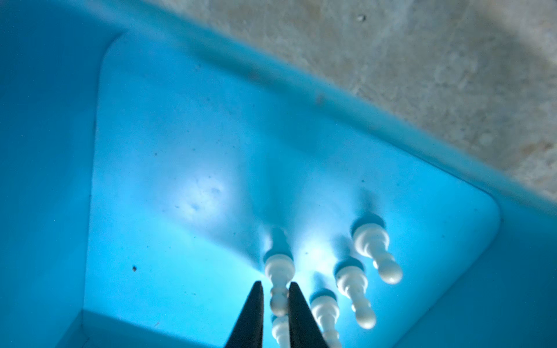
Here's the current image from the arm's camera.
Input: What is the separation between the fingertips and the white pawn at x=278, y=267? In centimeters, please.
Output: 1.1 centimeters
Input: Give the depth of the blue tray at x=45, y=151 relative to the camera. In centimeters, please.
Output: 6.2 centimeters
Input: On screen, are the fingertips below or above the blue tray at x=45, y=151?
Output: below
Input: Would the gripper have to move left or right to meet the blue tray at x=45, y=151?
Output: left
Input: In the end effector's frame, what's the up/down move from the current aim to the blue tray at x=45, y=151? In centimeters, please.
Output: 6.7 centimeters up
